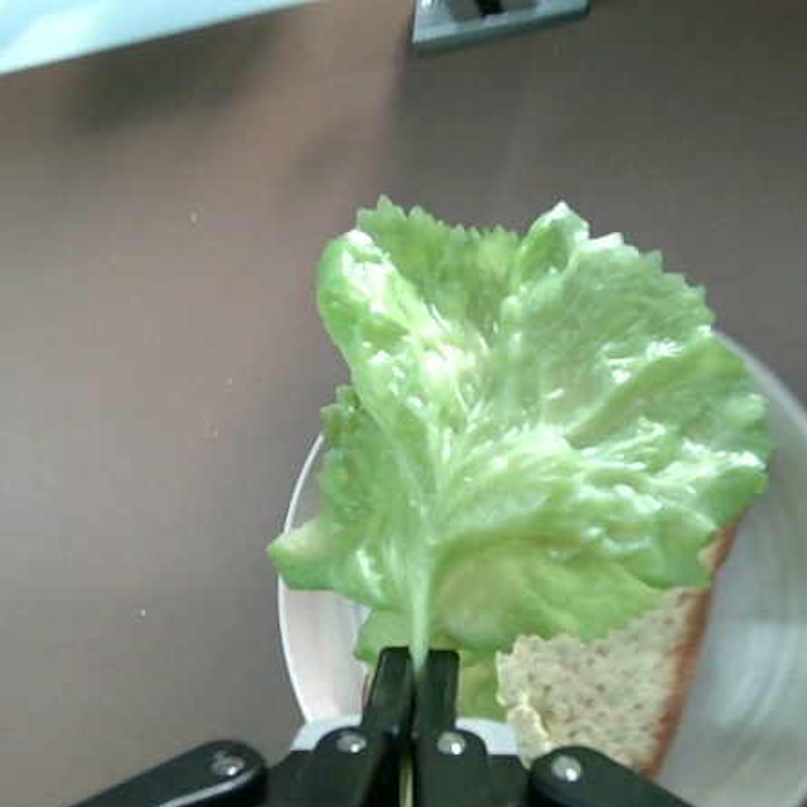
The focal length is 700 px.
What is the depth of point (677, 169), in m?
0.27
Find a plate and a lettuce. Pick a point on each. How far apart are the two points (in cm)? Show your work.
Plate: pixel (798, 599), depth ≈ 21.7 cm
Lettuce: pixel (519, 454), depth ≈ 14.6 cm
Offset across the image ≈ 10.3 cm
Depth offset = 21.7 − 14.6 = 7.1 cm
Distance = √(offset across the image² + depth offset²) = √(10.3² + 7.1²) = 12.5 cm
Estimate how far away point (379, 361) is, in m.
0.14
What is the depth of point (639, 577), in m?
0.15
